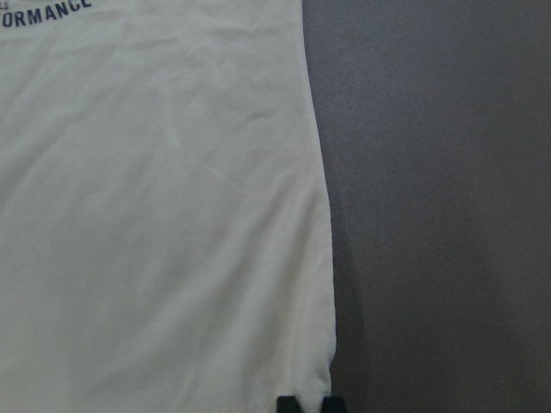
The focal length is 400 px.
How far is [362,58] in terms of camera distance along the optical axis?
229 mm

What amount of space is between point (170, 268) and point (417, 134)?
142 mm

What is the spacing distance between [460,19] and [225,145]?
166mm

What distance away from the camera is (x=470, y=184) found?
0.200m

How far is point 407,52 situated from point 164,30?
0.468 ft

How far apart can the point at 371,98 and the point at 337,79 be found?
0.022 m

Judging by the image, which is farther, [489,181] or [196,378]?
[489,181]

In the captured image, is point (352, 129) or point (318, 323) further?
point (352, 129)

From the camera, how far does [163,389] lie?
158 millimetres

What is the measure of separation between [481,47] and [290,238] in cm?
16.6

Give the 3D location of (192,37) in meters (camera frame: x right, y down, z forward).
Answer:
(-0.049, -0.098, 0.233)

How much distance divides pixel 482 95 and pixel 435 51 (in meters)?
0.038

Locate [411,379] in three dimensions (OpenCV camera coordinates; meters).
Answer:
(0.056, 0.072, 0.165)

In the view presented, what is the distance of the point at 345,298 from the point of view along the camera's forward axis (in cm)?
17.7

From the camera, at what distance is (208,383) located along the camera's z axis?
0.160 m

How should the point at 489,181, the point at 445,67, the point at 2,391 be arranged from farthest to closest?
the point at 445,67 → the point at 489,181 → the point at 2,391

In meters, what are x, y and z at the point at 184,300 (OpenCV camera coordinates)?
(-0.040, 0.041, 0.172)

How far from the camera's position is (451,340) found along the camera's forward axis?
6.73 inches

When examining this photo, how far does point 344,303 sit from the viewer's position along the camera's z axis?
0.576ft

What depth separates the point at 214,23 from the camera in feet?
0.779

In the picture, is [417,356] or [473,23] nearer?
[417,356]

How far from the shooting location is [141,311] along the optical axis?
0.170 m

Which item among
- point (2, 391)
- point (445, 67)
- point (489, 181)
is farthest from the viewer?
point (445, 67)
